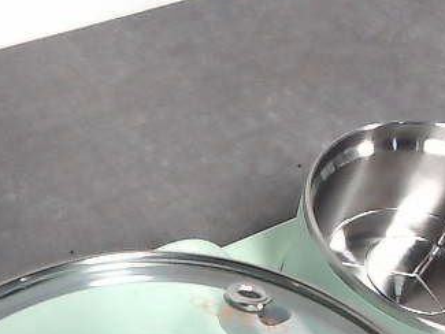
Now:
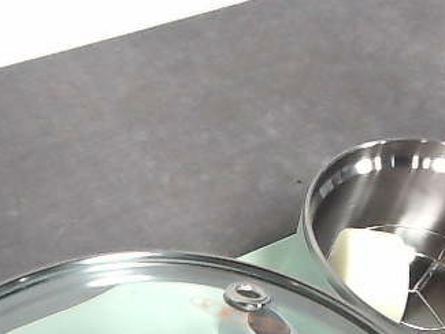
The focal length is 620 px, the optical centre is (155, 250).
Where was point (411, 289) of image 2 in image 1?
[411, 273]
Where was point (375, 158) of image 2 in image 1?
[377, 140]
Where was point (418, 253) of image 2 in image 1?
[418, 238]
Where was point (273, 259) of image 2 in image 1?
[273, 244]
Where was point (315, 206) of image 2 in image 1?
[316, 188]
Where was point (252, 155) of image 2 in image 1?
[252, 139]
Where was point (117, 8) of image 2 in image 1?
out of view
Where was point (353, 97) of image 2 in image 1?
[355, 81]
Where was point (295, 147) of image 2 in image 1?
[295, 130]
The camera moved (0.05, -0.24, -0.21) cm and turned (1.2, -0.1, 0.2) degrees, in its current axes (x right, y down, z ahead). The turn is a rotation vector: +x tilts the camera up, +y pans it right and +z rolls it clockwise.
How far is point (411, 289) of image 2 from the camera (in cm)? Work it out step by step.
Same point in image 1: (411, 273)
Lens distortion: small
Corrected for the turn = (411, 273) rotated by (-1.2, 0.1, -0.2) degrees = (413, 285)
Shift in y = 285 - 289 = -4 px, too small to triangulate
Estimated depth ≈ 40.8 cm
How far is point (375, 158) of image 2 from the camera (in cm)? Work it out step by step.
Same point in image 1: (377, 140)
Lens distortion: small
Corrected for the turn = (377, 140) rotated by (-1.2, 0.1, -0.2) degrees = (377, 153)
Shift in y = 153 - 158 = -5 px, too small to triangulate
Estimated depth ≈ 37.7 cm
